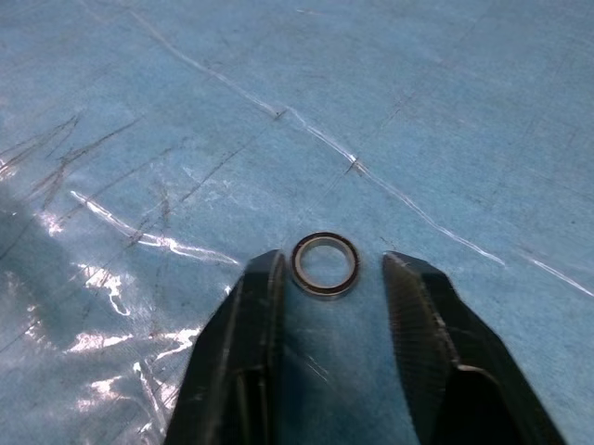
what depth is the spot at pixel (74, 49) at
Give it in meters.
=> 0.165 m
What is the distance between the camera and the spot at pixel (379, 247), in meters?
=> 0.110 m
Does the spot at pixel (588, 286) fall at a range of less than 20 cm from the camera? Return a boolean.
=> true
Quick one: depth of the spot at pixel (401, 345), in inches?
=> 3.3 in
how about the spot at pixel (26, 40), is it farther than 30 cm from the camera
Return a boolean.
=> false
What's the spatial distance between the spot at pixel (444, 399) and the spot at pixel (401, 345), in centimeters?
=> 2.2 cm
